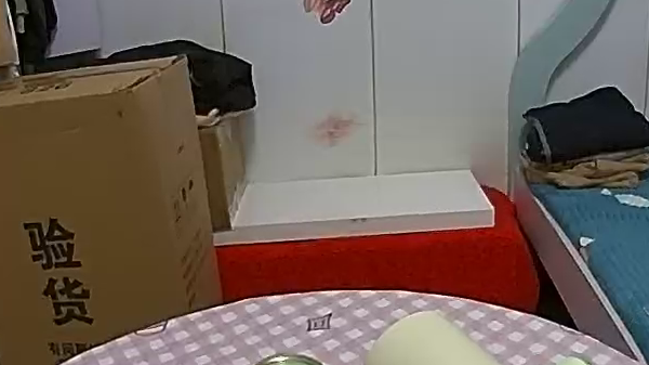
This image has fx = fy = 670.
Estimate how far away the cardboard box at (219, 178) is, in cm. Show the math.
Physical size ≈ 29.3 cm
Endpoints: (215, 231), (224, 115)
Apparent size = √((224 - 215)² + (231 - 115)²) = 116 px
Depth = focal length × physical size / apparent size = 670 × 29.3 / 116 = 169.2 cm
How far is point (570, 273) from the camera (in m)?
1.349
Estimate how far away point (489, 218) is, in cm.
157.3
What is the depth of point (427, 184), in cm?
177.5
